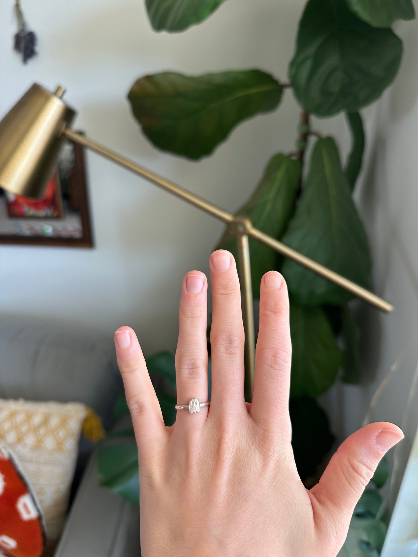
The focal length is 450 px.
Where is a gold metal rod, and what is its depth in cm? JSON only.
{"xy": [229, 219], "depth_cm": 59.1}
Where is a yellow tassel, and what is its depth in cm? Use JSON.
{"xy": [93, 427], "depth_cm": 100.3}
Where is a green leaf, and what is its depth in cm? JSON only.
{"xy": [326, 231], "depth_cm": 74.0}
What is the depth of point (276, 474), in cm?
46.1
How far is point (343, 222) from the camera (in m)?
0.741
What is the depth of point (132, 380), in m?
0.486
